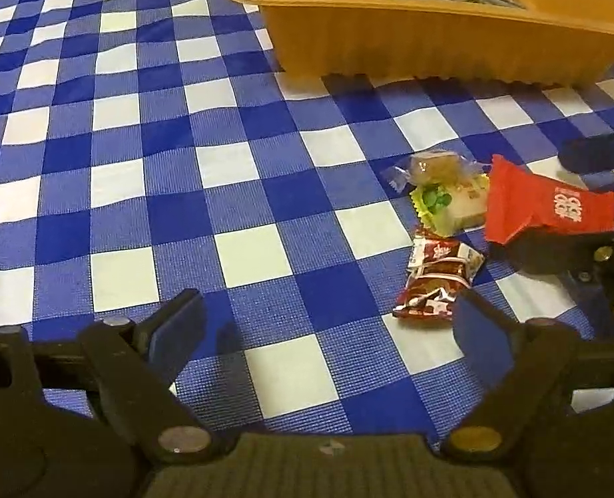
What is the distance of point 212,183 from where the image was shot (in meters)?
0.231

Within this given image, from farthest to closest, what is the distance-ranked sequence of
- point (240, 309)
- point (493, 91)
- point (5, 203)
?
point (493, 91) > point (5, 203) > point (240, 309)

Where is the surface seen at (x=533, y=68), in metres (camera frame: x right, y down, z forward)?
(0.142, -0.110, 0.272)

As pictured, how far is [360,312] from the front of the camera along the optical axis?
0.637 feet

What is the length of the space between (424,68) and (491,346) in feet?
0.694

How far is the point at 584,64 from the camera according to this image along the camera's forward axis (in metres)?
0.266

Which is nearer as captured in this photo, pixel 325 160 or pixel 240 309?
pixel 240 309

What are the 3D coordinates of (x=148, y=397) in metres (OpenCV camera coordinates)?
(-0.025, 0.024, 0.074)

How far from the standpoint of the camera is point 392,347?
0.609ft

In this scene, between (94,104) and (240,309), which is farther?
(94,104)

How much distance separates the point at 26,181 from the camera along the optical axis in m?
0.223

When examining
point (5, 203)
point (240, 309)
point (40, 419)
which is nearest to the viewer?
point (40, 419)

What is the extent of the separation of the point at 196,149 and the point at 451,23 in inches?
5.94

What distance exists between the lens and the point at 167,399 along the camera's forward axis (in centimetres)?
7.4

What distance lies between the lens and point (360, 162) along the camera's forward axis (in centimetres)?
24.5

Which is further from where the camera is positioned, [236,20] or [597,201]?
[236,20]

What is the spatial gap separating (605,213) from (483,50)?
12.4 cm

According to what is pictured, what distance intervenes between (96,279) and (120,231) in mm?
27

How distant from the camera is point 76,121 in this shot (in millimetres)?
251

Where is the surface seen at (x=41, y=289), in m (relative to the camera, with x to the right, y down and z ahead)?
(-0.112, 0.020, 0.189)

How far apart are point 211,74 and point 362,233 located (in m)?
0.142

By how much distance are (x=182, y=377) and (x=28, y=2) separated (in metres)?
0.354

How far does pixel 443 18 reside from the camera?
0.234 m
